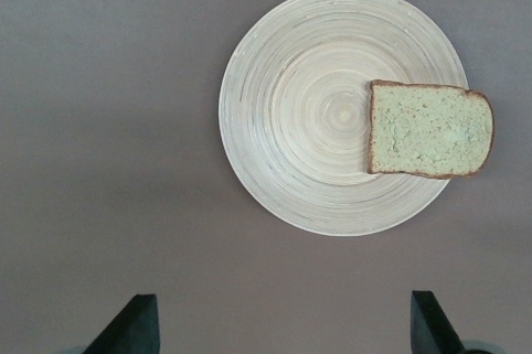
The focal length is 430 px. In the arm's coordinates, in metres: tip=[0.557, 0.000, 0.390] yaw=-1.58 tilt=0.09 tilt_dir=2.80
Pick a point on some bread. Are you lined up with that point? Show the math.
Bread: pixel (432, 131)
Spot straight below the gripper: (313, 136)
Offset right in the picture ≈ 0.139 m
Offset up in the picture ≈ 0.011 m
Picture right, in the arm's axes = (cos(yaw), sin(yaw)) = (cos(-1.58), sin(-1.58)) = (-0.009, -1.000)
Picture up, in the arm's axes = (-sin(yaw), cos(yaw)) = (1.000, -0.009)
Move = offset right × picture right + offset up × picture up = 0.139 × (-0.009, -1.000) + 0.011 × (1.000, -0.009) = (0.010, -0.139) m
New position = tip + move = (0.557, 0.000) + (0.010, -0.139) = (0.567, -0.139) m
Distance to move = √(0.010² + (-0.139)²) = 0.139 m
Lined up (within 0.02 m)? 0.139 ≥ 0.02, so no
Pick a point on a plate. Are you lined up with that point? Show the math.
Plate: pixel (294, 96)
Spot straight below the gripper: (313, 136)
Offset right in the picture ≈ -0.023 m
Offset up in the picture ≈ 0.052 m
Picture right, in the arm's axes = (cos(yaw), sin(yaw)) = (cos(-1.58), sin(-1.58)) = (-0.009, -1.000)
Picture up, in the arm's axes = (-sin(yaw), cos(yaw)) = (1.000, -0.009)
Move = offset right × picture right + offset up × picture up = -0.023 × (-0.009, -1.000) + 0.052 × (1.000, -0.009) = (0.052, 0.023) m
New position = tip + move = (0.557, 0.000) + (0.052, 0.023) = (0.609, 0.023) m
Distance to move = √(0.052² + 0.023²) = 0.057 m
Lined up (within 0.02 m)? 0.057 ≥ 0.02, so no
